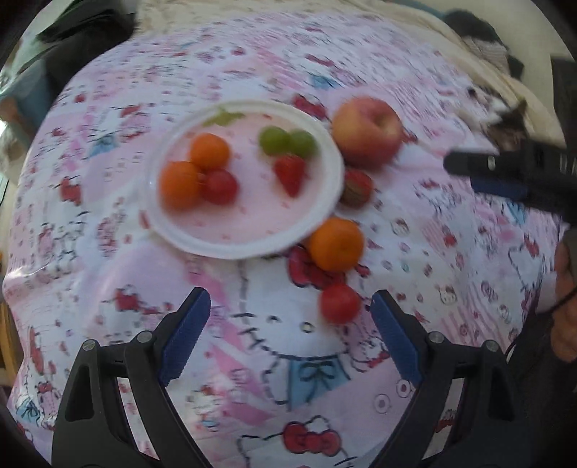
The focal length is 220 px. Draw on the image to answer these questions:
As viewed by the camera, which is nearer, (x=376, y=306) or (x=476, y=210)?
(x=376, y=306)

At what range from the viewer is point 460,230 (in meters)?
0.182

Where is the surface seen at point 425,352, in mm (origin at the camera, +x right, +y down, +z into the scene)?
(48, 43, 59)

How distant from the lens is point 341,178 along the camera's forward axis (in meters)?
0.195

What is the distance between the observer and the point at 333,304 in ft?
0.453

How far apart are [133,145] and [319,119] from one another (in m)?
0.230

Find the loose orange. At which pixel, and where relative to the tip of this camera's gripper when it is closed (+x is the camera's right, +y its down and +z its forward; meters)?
(335, 244), offset (0.034, -0.025, 0.030)

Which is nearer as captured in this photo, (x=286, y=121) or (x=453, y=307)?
(x=453, y=307)

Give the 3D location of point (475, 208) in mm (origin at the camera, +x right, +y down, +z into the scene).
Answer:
(230, -28, 203)

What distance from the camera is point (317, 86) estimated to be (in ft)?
0.865

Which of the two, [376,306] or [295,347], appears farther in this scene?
[295,347]

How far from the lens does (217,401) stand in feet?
0.367

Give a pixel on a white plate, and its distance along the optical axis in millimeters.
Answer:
[326, 202], 187 millimeters

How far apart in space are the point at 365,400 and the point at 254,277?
0.134m

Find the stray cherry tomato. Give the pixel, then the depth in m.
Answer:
(339, 302), 0.138 m

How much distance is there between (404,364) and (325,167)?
185 mm

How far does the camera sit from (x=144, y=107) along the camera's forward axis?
0.231 m

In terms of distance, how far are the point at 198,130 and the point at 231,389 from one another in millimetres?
257

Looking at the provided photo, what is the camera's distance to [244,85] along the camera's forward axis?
0.260 metres

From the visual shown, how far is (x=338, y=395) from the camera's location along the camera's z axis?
5.05 inches
